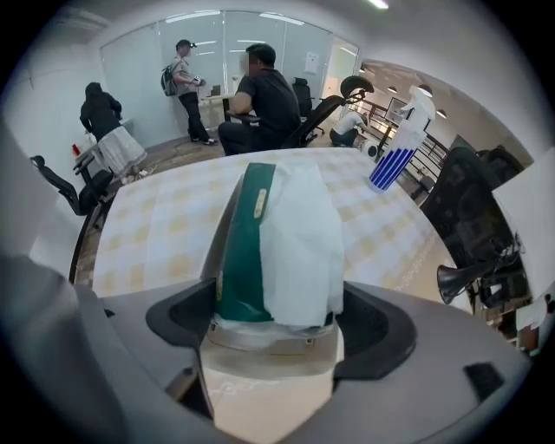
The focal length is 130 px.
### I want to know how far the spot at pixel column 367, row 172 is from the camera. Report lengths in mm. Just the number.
340

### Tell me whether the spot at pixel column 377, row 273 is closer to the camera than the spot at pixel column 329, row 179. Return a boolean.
True

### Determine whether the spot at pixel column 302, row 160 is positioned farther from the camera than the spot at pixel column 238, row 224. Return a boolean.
True

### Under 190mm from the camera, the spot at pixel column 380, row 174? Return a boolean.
False

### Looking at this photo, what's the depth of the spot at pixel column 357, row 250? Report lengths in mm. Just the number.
190

